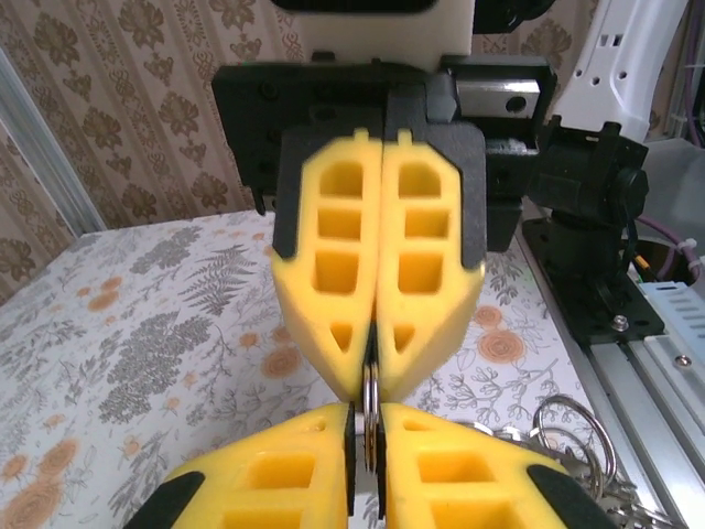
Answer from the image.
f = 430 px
Between the spot at pixel (106, 54) and the spot at pixel (407, 144), which is at greater depth?
Answer: the spot at pixel (106, 54)
Answer this for the image: the spot at pixel (129, 311) closer to the camera than the spot at pixel (492, 87)?
Answer: no
Judging from the image, how far is the spot at pixel (492, 87) from the spot at pixel (129, 311)? Roughly is fine.
Answer: 53 centimeters
Say whether the spot at pixel (39, 349) is located less than 110 centimeters from the camera that shot this.
Answer: yes
what depth is the spot at pixel (455, 416) at
Roughly is fine.
Answer: 33 centimeters
